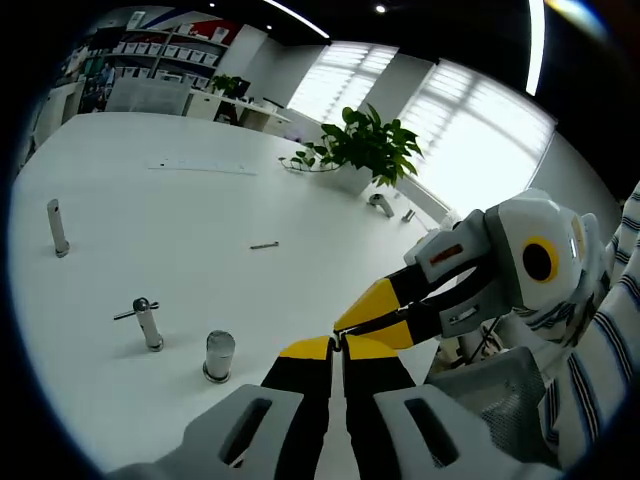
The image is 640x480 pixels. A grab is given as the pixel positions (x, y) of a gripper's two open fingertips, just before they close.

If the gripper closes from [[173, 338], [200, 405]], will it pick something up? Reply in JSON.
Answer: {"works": false, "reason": "misses"}

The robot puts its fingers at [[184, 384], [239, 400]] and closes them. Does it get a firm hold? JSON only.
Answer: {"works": false, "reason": "misses"}

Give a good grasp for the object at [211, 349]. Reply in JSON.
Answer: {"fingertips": [[192, 350], [243, 366]]}

